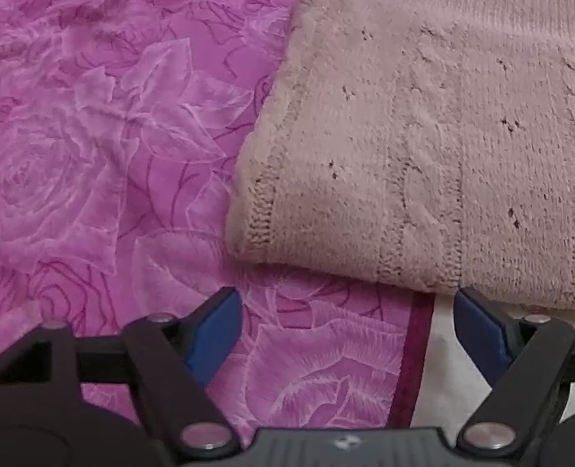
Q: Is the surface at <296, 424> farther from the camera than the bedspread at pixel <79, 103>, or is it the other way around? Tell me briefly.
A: The bedspread at pixel <79, 103>.
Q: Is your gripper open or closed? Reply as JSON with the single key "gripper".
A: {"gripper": "open"}
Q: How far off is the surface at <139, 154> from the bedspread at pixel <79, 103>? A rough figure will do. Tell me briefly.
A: Looks like 0.07 m.
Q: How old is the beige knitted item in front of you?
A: I can't tell its age from a photo.
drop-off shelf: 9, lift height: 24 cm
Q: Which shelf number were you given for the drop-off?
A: Shelf 9
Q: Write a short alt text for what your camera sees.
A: Beige knit fabric on purple floral bedding, below it a robot gripper
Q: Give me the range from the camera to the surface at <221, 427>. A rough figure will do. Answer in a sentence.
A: The surface at <221, 427> sits about 0.07 m away.
